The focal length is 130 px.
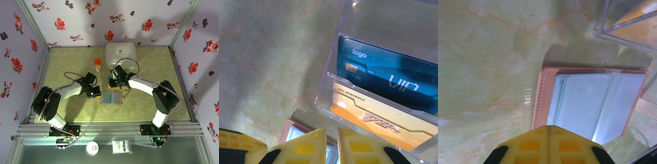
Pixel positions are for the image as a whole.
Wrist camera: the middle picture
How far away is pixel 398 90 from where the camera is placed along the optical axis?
0.11 m

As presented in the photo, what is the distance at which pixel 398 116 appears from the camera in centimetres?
10.4

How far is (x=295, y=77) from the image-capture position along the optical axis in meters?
0.19

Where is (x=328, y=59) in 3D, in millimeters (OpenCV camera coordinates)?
(-2, -29, 169)

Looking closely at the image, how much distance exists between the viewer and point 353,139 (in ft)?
0.24

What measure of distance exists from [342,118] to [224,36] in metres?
0.26

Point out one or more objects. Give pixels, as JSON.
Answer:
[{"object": "clear card stand", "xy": [383, 23]}]

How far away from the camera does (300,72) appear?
7.27 inches

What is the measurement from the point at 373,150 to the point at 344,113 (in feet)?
0.26

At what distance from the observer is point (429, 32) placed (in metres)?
0.13

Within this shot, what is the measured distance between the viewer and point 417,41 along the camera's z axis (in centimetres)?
13.7

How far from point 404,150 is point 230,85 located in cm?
27.9

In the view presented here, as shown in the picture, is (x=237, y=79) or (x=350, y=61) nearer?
(x=350, y=61)

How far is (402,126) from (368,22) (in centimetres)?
11.7

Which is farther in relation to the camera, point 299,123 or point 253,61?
point 253,61

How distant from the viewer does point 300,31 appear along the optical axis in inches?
7.34

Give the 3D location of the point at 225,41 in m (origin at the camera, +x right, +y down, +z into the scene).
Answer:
(-0.192, -0.075, 0.242)

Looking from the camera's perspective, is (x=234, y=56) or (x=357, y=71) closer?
(x=357, y=71)
